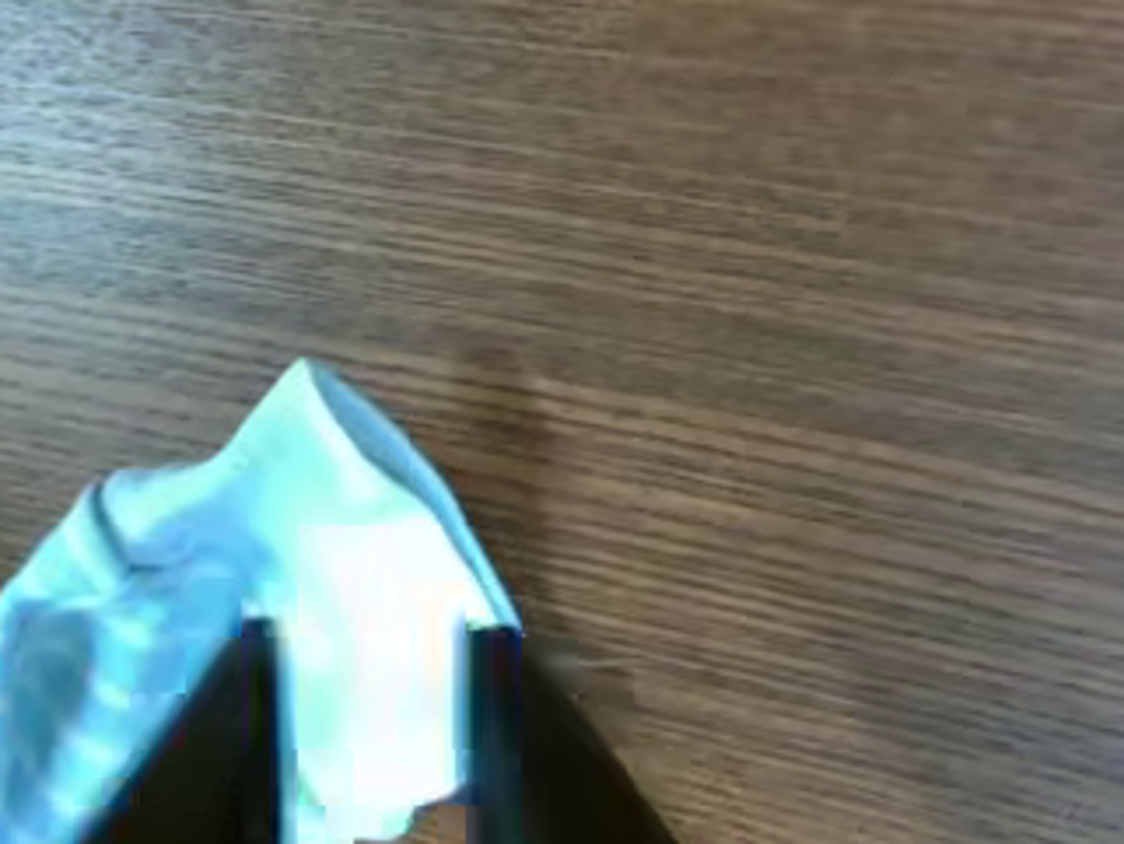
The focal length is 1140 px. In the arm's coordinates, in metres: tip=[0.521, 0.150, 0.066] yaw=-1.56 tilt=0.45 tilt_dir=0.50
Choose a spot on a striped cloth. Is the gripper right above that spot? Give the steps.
Striped cloth: pixel (306, 534)
Where the gripper would land: (508, 478)
Error right in the image ≈ -0.031 m
Error up in the image ≈ -0.011 m
Image right, in the arm's axes = (cos(yaw), sin(yaw)) = (cos(-1.56), sin(-1.56)) = (0.011, -1.000)
Image up, in the arm's axes = (-sin(yaw), cos(yaw)) = (1.000, 0.011)
Move = error right × image right + error up × image up = -0.031 × (0.011, -1.000) + (-0.011) × (1.000, 0.011) = (-0.011, 0.031) m
Goal = tip + move = (0.521, 0.150) + (-0.011, 0.031) = (0.510, 0.181) m
Distance to move = √((-0.011)² + 0.031²) = 0.033 m
Lined up (within 0.02 m)? 0.033 ≥ 0.02, so no
